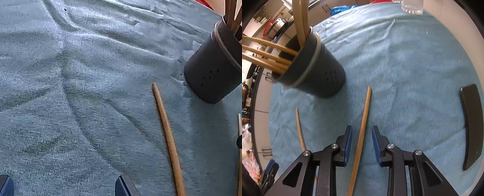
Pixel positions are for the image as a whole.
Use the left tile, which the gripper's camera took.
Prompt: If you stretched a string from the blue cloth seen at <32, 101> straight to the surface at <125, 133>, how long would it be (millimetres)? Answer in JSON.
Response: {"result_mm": 93}

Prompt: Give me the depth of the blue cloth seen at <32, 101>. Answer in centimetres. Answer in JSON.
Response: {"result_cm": 18.4}

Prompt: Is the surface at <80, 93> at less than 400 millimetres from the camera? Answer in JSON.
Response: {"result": true}

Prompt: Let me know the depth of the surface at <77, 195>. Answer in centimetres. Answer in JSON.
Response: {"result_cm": 15.4}

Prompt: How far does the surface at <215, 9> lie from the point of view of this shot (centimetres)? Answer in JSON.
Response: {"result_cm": 99.6}

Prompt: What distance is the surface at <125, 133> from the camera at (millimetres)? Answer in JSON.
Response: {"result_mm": 205}

